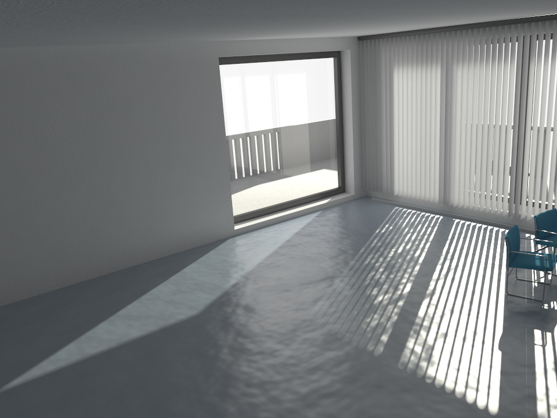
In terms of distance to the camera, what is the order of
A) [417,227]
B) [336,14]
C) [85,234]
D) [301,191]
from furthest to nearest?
[301,191]
[417,227]
[85,234]
[336,14]

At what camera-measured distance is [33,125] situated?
259 inches

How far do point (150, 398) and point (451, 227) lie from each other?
5.75 meters

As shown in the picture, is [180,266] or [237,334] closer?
[237,334]

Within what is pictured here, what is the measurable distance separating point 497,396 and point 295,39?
669 centimetres

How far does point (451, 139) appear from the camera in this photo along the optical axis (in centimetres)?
886

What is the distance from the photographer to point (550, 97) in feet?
24.5

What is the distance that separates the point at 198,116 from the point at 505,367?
5521mm

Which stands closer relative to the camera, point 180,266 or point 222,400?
point 222,400

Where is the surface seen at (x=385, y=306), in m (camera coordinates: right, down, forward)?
(1.24, 1.13, 5.98)

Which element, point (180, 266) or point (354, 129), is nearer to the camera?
point (180, 266)

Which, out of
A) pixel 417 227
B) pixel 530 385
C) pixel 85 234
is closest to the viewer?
pixel 530 385

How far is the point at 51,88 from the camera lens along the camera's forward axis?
6.63m

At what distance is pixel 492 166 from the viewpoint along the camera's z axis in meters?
8.94

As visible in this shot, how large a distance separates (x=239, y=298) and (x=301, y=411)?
234cm

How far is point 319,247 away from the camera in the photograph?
26.3 feet

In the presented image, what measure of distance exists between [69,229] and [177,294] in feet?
5.93

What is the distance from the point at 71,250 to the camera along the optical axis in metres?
7.15

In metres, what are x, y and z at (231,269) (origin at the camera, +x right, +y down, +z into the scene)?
(-0.68, 0.86, 7.40)

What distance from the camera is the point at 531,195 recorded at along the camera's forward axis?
8.04 metres

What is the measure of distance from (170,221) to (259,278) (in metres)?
1.92

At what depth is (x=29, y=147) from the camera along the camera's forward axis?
259 inches

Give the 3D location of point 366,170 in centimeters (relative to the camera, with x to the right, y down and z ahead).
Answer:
(181, -79, 1062)
